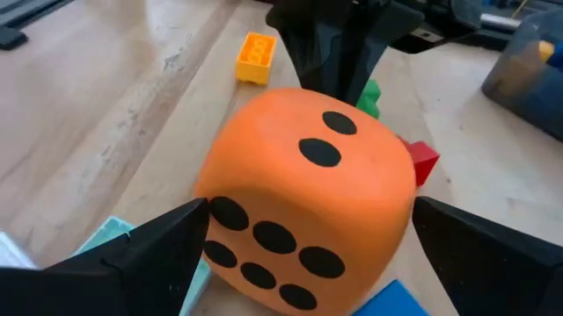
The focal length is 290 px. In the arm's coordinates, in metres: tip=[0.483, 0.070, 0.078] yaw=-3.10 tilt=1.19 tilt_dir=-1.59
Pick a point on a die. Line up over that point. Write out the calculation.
Die: pixel (308, 202)
Spot straight below the gripper: (310, 207)
Error right in the image ≈ -0.005 m
Error up in the image ≈ -0.013 m
Image right, in the arm's axes = (cos(yaw), sin(yaw)) = (cos(-3.10), sin(-3.10)) = (-0.999, -0.042)
Image up, in the arm's axes = (-sin(yaw), cos(yaw)) = (0.042, -0.999)
Move = error right × image right + error up × image up = -0.005 × (-0.999, -0.042) + (-0.013) × (0.042, -0.999) = (0.004, 0.013) m
Goal = tip + move = (0.483, 0.070) + (0.004, 0.013) = (0.487, 0.083) m
Distance to move = √(0.004² + 0.013²) = 0.014 m
Lined up before moving (within 0.02 m)? 0.014 < 0.02, so yes
